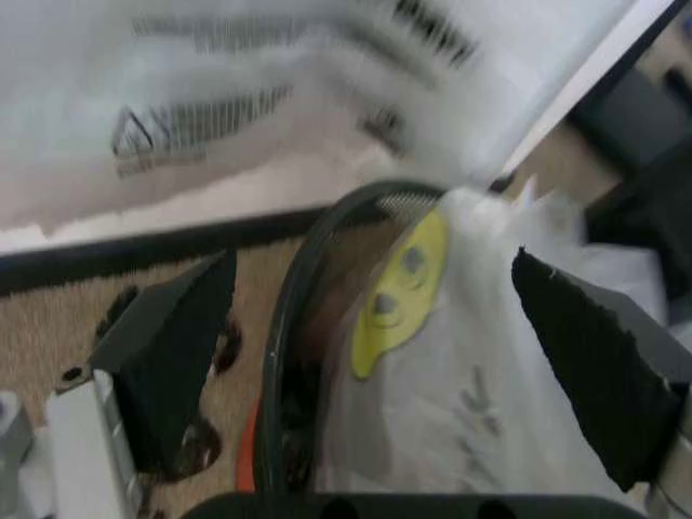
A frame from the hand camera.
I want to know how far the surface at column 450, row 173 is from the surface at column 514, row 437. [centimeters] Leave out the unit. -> 15.4
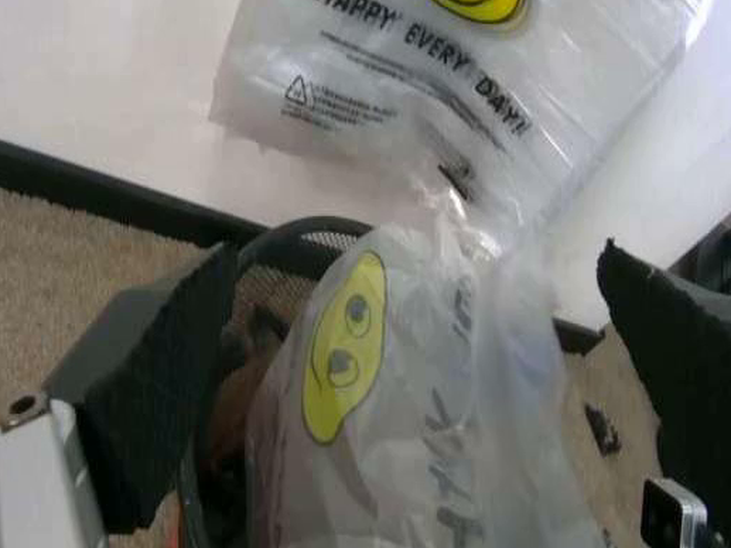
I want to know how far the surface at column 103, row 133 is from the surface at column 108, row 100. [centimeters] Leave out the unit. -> 3.4
